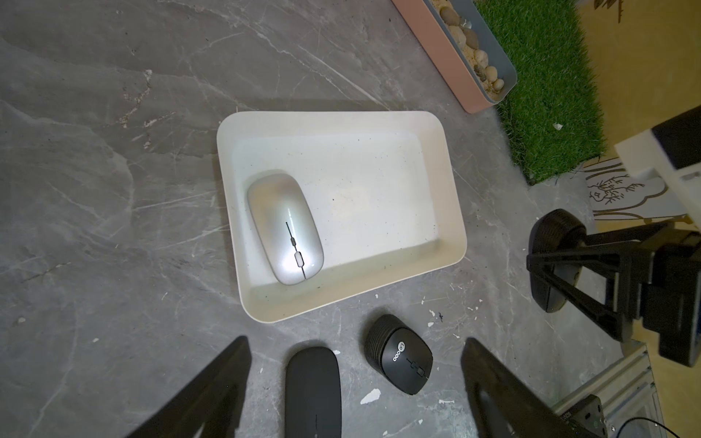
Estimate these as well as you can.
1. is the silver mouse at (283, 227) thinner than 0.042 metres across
No
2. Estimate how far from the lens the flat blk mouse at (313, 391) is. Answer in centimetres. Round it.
Somewhere near 24 centimetres.
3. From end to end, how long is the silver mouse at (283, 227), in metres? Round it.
Probably 0.11 metres.
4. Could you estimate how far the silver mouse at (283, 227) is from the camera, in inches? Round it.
About 10 inches from the camera.
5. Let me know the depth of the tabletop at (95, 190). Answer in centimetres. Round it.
Estimated at 22 centimetres.
